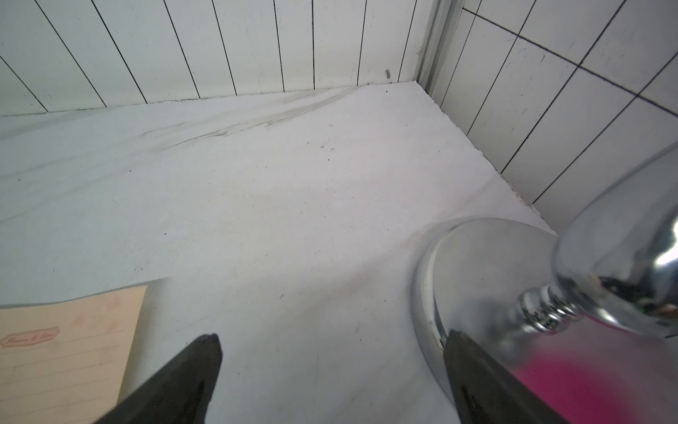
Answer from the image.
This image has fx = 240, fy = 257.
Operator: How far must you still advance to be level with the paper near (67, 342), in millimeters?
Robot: 38
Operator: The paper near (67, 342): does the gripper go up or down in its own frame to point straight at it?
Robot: down
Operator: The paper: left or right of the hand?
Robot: left
